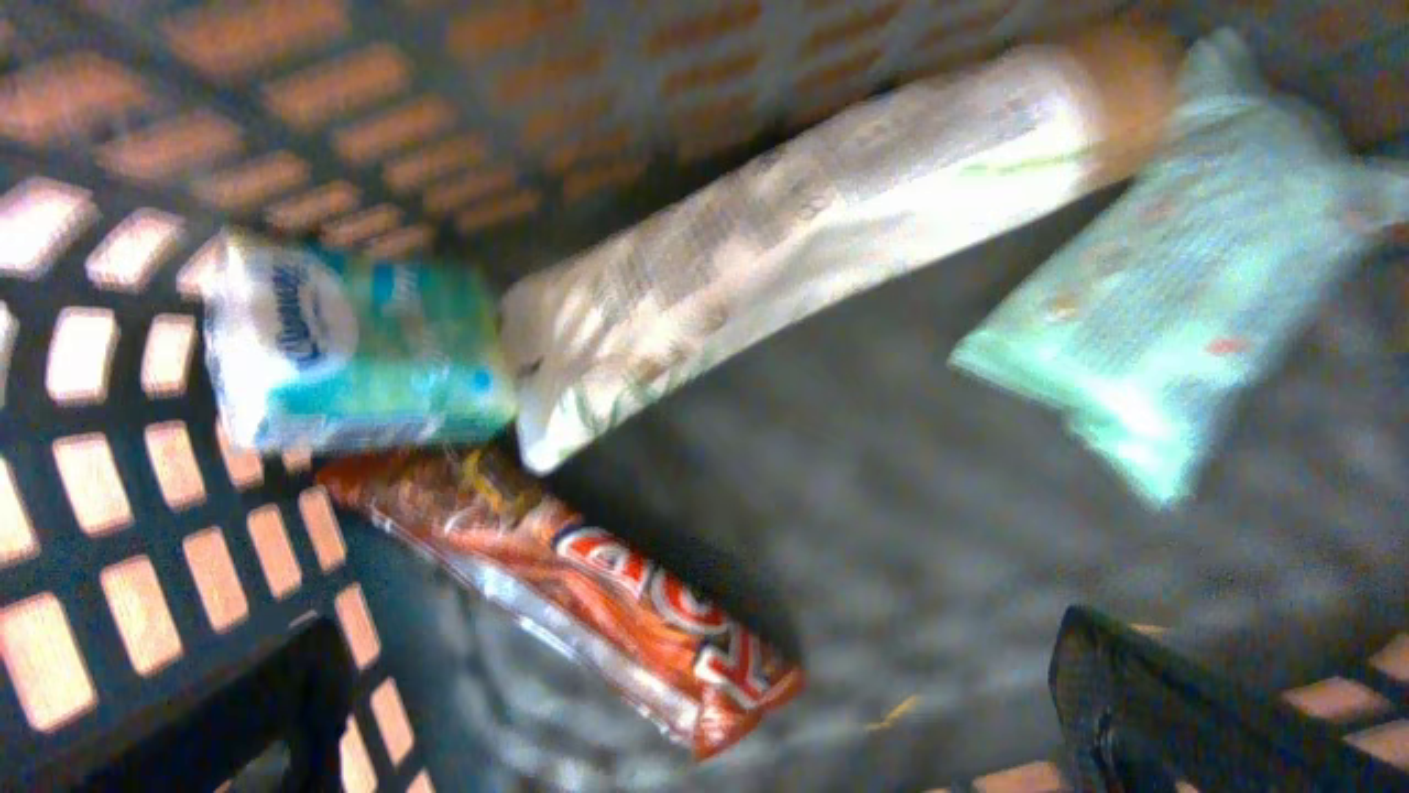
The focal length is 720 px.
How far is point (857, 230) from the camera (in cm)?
21.3
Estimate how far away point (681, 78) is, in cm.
17.3
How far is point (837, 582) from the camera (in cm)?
26.4
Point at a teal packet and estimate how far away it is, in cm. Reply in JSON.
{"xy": [1156, 318], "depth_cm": 21.3}
